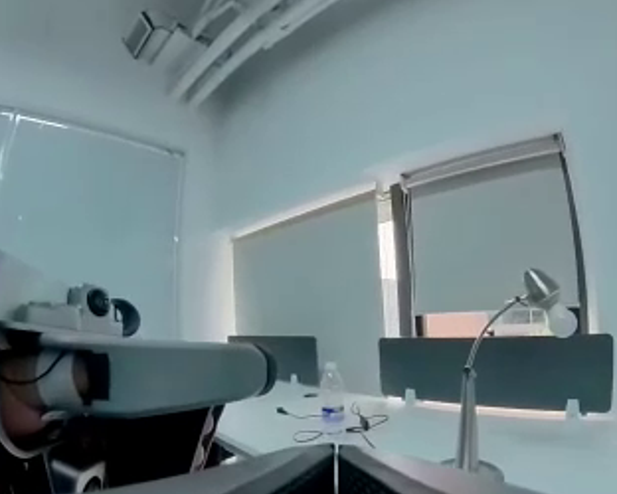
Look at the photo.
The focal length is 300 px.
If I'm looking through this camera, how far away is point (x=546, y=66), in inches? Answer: about 34.5 in
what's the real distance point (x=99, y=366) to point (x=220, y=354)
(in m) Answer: about 0.046 m
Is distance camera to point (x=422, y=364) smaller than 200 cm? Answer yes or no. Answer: yes
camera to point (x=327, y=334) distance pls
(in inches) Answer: about 61.8 in
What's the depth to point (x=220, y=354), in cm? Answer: about 11.4 cm
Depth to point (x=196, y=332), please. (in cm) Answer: about 204.1 cm
